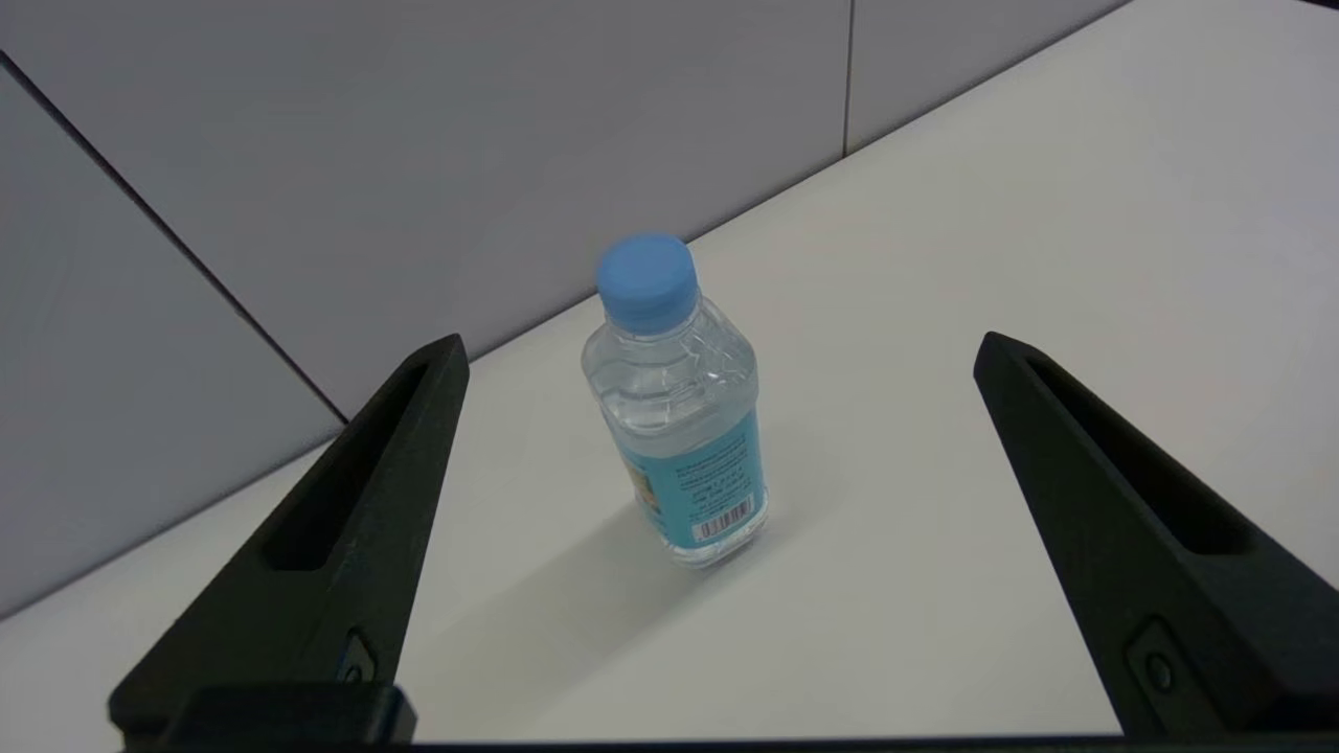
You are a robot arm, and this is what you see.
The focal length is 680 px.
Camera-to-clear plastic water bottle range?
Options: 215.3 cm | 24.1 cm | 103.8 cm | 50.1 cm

24.1 cm

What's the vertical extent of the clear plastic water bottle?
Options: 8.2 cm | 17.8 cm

17.8 cm

